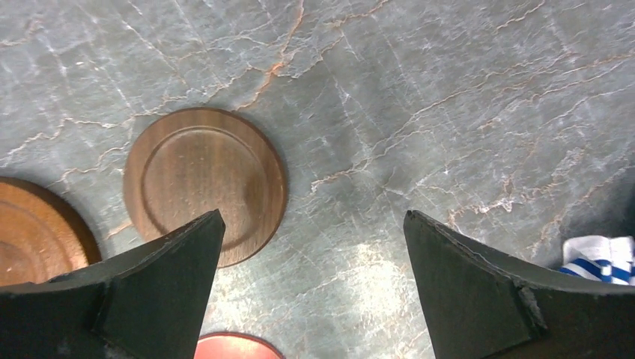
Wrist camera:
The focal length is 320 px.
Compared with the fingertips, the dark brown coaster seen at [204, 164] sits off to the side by 59 mm left.
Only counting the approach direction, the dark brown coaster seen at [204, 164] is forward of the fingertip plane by 36 mm.
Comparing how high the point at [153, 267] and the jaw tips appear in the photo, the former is lower.
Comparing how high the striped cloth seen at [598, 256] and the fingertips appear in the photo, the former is lower.
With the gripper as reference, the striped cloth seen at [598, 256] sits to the right.
